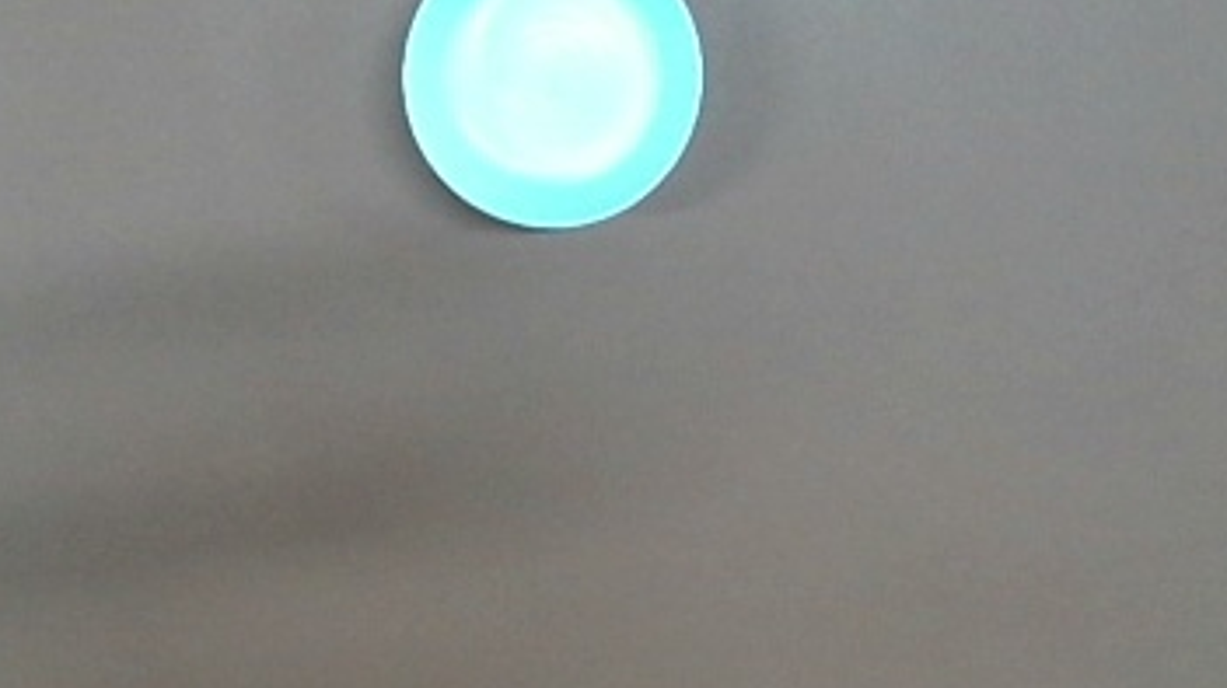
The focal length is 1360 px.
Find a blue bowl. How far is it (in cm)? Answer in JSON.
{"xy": [554, 82], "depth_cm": 58.0}
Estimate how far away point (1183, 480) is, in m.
0.616
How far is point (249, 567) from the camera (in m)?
0.632
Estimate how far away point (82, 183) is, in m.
0.598
